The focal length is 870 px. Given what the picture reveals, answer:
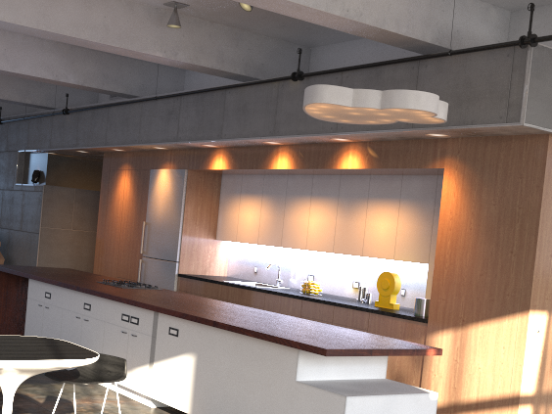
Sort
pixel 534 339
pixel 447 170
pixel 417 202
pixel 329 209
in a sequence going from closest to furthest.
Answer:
1. pixel 534 339
2. pixel 447 170
3. pixel 417 202
4. pixel 329 209

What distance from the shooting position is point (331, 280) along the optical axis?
33.7 feet

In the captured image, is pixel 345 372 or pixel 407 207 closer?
pixel 345 372

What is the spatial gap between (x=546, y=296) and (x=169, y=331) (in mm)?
3217

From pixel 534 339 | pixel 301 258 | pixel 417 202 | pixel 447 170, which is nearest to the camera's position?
pixel 534 339

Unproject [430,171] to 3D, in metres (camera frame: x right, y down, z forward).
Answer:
(1.49, -0.34, 8.53)

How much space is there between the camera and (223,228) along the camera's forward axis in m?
11.8

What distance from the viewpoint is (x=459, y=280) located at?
7.75m

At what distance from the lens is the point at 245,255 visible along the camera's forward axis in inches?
461

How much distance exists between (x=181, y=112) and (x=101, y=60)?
1.93 m

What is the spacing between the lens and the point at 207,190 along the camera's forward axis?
11782 mm

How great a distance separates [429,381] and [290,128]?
2976 mm

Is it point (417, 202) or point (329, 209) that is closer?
point (417, 202)

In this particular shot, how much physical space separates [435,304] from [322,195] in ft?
8.68

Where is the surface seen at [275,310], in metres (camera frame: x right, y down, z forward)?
(-0.01, 1.18, 9.80)

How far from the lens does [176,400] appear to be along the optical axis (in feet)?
24.1

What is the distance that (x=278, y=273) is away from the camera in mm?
10890

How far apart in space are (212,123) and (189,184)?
1.52 m

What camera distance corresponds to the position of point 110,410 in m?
7.49

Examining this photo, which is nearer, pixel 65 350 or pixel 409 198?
pixel 65 350

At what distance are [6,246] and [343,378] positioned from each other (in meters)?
10.4

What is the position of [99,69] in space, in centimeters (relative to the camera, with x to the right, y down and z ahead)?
(-245, -191, 1210)

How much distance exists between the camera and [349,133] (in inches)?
330
